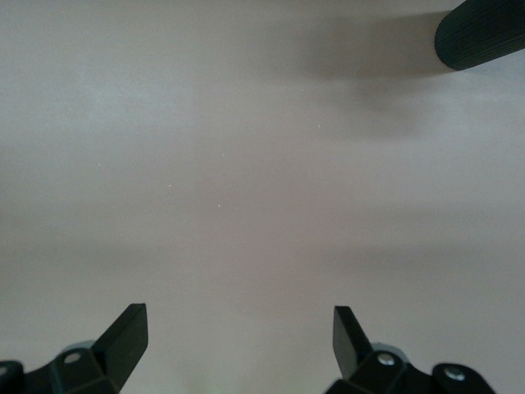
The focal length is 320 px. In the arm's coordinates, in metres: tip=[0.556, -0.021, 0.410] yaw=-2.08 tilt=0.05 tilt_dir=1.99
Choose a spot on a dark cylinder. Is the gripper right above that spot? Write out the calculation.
Dark cylinder: at (484, 30)
Where the gripper would land: (262, 196)
Gap right in the picture ≈ 0.279 m
Gap up in the picture ≈ 0.226 m
Picture right, in the arm's axes = (cos(yaw), sin(yaw)) = (cos(-2.08), sin(-2.08)) = (-0.487, -0.873)
Picture up, in the arm's axes = (-sin(yaw), cos(yaw)) = (0.873, -0.487)
Move = gap right × picture right + gap up × picture up = 0.279 × (-0.487, -0.873) + 0.226 × (0.873, -0.487) = (0.061, -0.354) m
New position = tip + move = (0.556, -0.021) + (0.061, -0.354) = (0.617, -0.375) m
Distance to move = √(0.061² + (-0.354)²) = 0.359 m
Lined up (within 0.02 m)? 0.359 ≥ 0.02, so no
